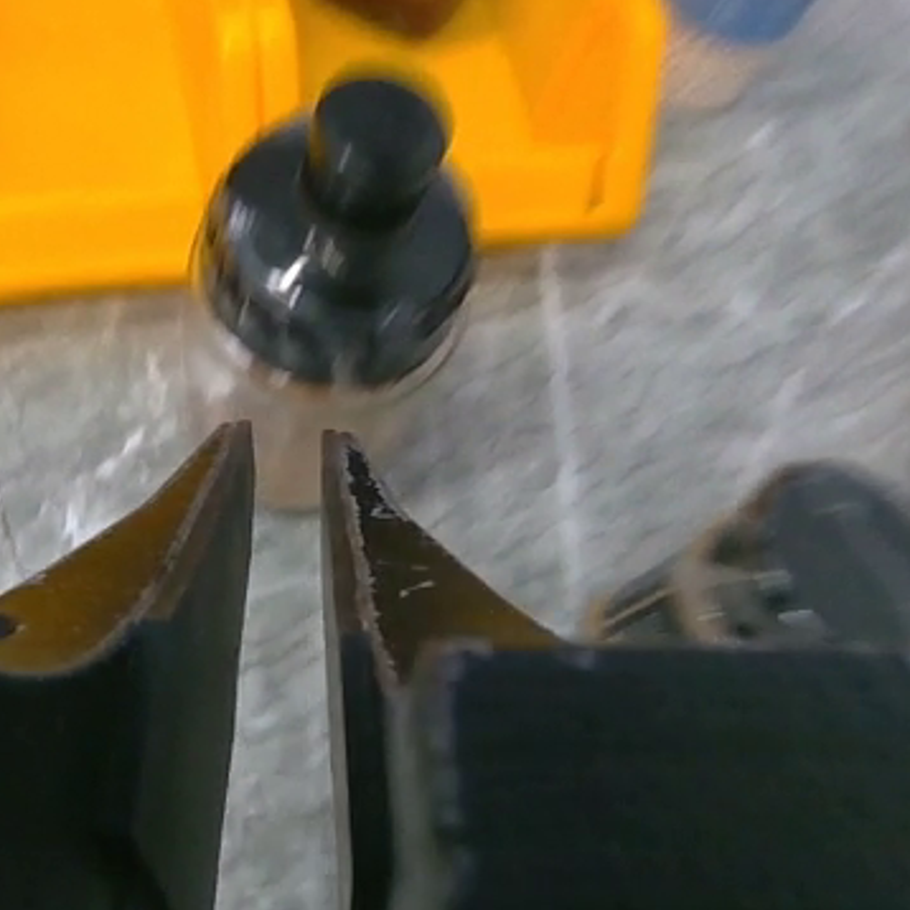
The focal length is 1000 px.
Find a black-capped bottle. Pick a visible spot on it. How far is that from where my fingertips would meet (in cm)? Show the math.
Where the fingertips would meet: at (287, 450), depth ≈ 14.9 cm
Black-capped bottle: at (334, 273), depth ≈ 19.6 cm
Ahead = object depth - fingertip depth = 19.6 - 14.9 = 4.7 cm
Right of the fingertips ≈ 0.7 cm
Down from the fingertips ≈ -2.9 cm
Straight-line distance = √(ahead² + right² + down²) = √(4.7² + 0.7² + (-2.9)²) = 5.6 cm
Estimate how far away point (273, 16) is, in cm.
26.7
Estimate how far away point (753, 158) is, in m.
0.374
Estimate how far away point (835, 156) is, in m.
0.381
